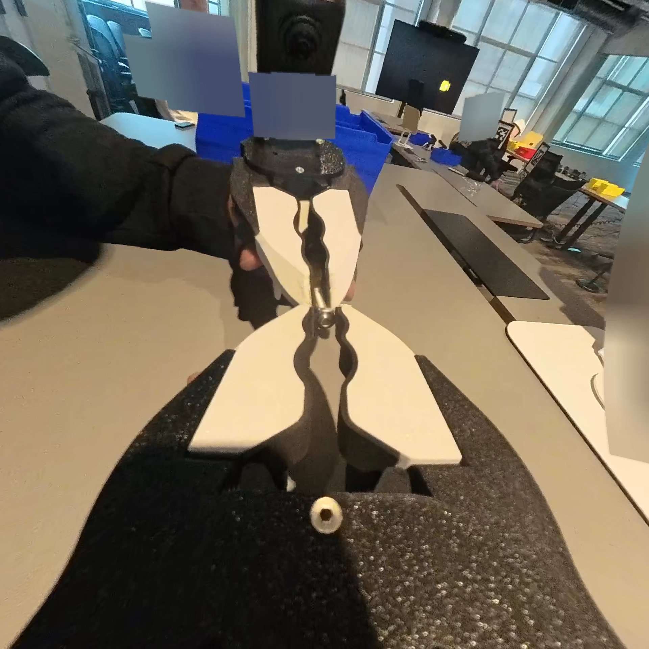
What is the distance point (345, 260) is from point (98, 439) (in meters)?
0.17

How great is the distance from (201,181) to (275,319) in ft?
0.74

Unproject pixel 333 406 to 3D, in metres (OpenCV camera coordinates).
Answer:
(0.007, 0.059, 0.198)

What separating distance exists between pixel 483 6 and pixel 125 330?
808.6 centimetres

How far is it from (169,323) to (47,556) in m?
0.14

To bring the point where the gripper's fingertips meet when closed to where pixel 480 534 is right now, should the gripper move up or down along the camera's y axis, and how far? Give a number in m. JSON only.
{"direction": "down", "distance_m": 0.046}

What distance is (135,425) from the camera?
163mm

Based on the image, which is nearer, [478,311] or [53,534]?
[53,534]

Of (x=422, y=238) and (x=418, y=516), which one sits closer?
(x=418, y=516)

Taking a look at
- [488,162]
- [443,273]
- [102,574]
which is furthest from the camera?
[488,162]

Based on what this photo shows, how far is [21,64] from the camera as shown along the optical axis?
0.36 m

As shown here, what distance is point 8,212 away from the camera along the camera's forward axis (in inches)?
9.92

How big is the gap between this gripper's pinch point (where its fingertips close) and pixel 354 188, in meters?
0.10

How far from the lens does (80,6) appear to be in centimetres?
271.2

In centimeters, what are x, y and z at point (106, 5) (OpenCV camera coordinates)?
(-266.8, -390.6, 333.5)

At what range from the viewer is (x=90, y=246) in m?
0.26

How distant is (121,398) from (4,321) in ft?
0.36

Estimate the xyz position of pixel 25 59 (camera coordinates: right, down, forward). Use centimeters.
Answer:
(-39.6, -35.0, 36.0)

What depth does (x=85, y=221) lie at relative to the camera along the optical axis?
0.26 metres

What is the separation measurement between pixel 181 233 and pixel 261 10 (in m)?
0.19

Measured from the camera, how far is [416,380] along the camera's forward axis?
0.08m

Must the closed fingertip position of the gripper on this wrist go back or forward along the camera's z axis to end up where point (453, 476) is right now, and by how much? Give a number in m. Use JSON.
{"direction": "back", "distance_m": 0.085}

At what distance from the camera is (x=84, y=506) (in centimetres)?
13.3

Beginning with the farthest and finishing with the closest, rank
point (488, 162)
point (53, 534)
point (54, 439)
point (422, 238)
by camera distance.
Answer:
point (488, 162)
point (422, 238)
point (54, 439)
point (53, 534)

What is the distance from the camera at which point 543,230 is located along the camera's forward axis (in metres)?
3.88

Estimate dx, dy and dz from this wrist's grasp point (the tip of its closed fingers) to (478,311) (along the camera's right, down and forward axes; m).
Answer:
(0.182, -0.005, 0.178)

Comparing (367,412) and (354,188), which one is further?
(354,188)
